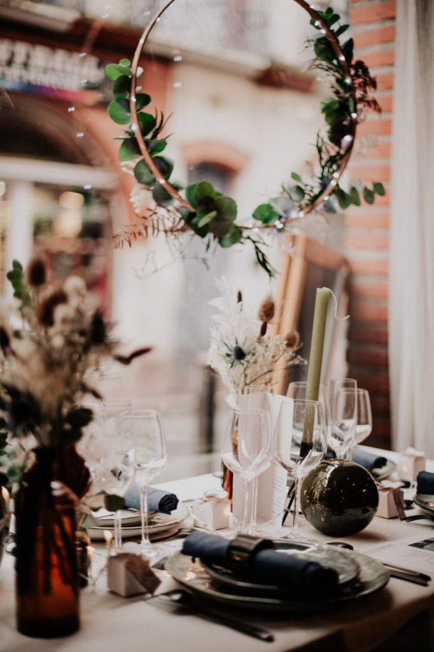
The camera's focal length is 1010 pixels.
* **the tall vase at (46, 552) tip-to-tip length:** 214 mm
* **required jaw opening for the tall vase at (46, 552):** 67 mm
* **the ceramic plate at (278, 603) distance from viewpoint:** 1174 mm
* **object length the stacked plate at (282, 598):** 260 mm
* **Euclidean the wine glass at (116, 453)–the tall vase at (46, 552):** 197 mm
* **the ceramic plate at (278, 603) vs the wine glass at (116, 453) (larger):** The ceramic plate
